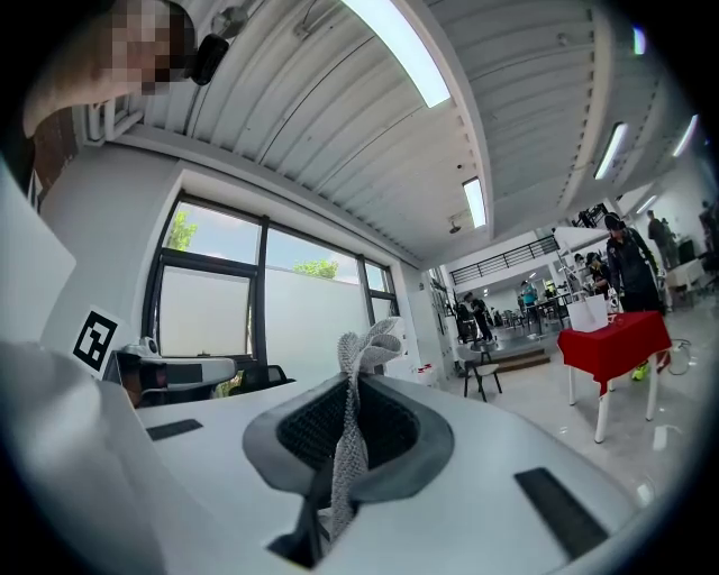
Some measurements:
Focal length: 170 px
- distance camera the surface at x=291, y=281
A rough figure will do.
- 185 cm
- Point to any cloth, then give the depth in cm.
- x=351, y=432, 9 cm
